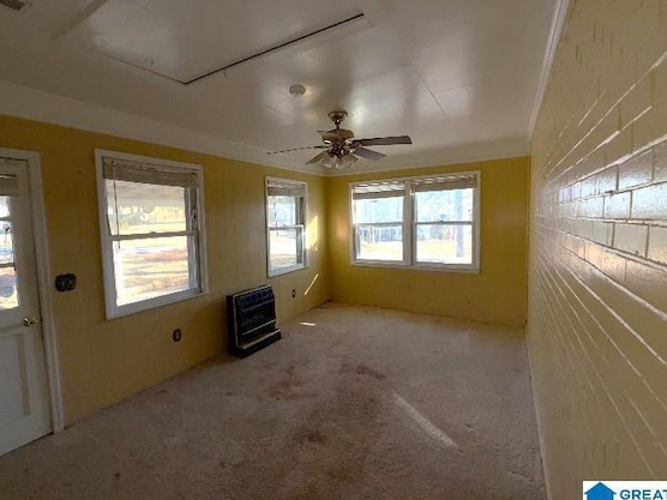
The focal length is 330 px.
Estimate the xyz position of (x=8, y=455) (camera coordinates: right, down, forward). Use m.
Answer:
(-2.11, 1.33, 2.05)

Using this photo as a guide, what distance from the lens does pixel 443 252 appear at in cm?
489

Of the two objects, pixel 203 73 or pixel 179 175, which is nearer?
pixel 203 73

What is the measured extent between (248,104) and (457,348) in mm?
3269

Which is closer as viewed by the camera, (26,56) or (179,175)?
(26,56)

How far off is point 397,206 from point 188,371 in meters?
3.59

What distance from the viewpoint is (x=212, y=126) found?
305 cm

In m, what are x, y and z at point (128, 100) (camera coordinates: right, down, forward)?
(-1.54, -1.13, 2.32)

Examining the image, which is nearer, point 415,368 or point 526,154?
point 415,368

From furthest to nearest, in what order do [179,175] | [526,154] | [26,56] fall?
[526,154] → [179,175] → [26,56]

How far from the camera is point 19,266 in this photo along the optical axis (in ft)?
6.88

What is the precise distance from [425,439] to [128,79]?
305cm

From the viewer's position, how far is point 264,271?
425cm

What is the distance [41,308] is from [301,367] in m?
2.19

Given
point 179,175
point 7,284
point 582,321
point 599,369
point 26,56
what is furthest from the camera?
point 179,175

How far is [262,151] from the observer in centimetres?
405

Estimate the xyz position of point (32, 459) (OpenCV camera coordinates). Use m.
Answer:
(-1.91, 1.33, 2.01)

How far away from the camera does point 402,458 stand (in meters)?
2.09

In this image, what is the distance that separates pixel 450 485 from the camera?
6.21ft

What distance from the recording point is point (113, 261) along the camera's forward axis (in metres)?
2.62

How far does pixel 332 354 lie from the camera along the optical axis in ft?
11.9

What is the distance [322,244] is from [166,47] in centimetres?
410

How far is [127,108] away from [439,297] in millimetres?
4400
